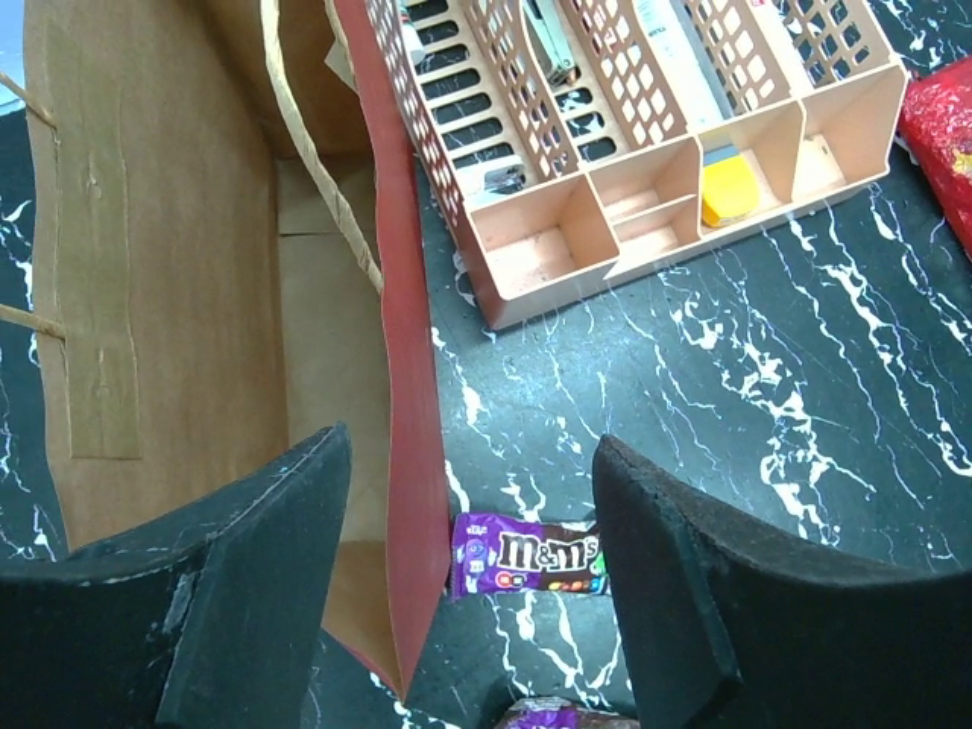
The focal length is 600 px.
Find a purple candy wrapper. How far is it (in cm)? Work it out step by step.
Pixel: (501, 553)
Opposite edges: (530, 523), (530, 588)
Apparent size = 588 − 523 = 65 px
True size ≈ 4.3 cm
Depth = focal length × true size ÷ apparent size = 600 × 4.3 ÷ 65 = 39.7 cm
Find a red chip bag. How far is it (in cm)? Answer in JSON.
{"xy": [936, 114], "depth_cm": 46.8}
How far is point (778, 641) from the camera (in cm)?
5.8
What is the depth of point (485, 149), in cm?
47.6
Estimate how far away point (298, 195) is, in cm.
45.1
